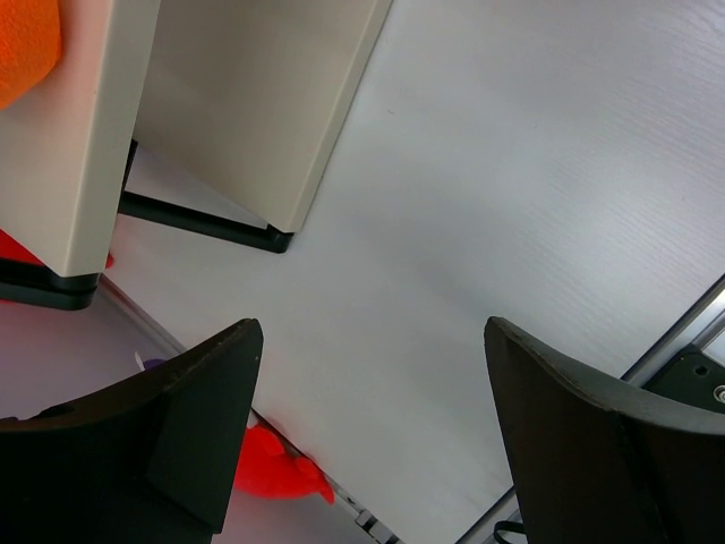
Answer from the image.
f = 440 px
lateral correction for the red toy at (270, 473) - left
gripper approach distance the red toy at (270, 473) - 6 cm
